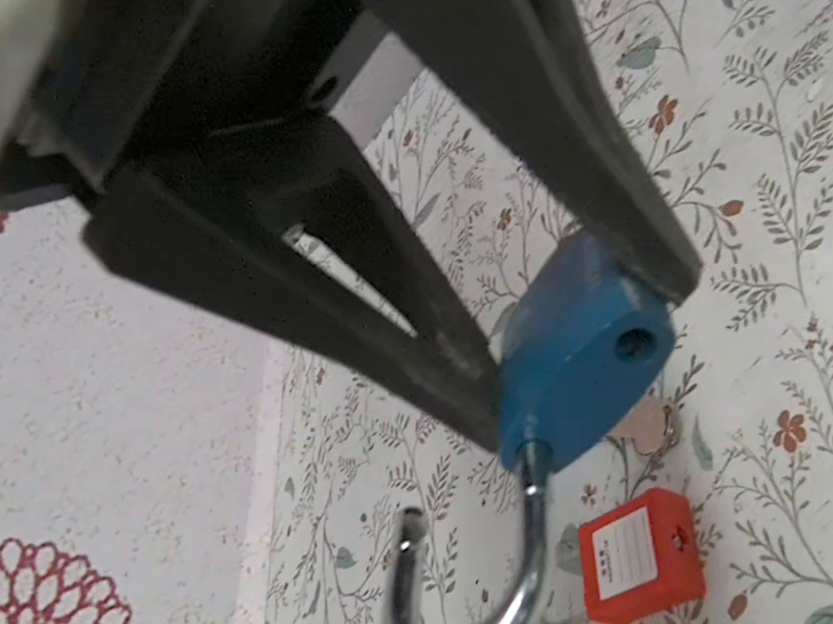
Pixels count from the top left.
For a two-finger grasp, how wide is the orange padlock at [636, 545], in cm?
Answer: 4.7
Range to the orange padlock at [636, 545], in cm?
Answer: 29.8
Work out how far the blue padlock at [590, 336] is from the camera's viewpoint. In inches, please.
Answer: 4.7
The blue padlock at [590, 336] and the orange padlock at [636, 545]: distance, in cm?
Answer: 19.3
